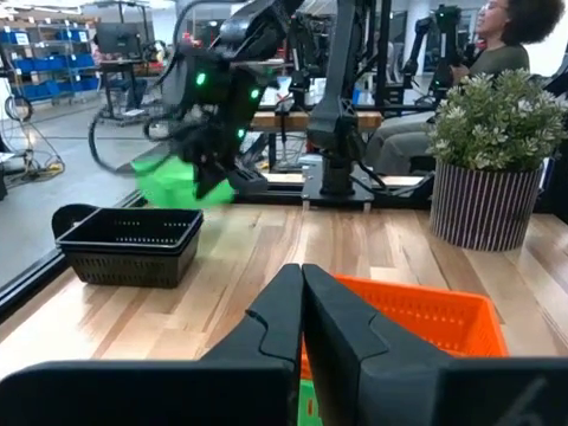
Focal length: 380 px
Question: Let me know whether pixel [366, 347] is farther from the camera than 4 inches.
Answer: No.

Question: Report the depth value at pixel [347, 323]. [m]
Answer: It's about 0.070 metres away.

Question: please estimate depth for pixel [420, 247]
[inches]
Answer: That's 21.8 inches.

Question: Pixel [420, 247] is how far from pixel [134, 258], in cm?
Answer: Around 38.8 centimetres.

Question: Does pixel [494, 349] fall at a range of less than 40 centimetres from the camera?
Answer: Yes.

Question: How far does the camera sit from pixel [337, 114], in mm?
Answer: The camera is 598 millimetres from pixel [337, 114].

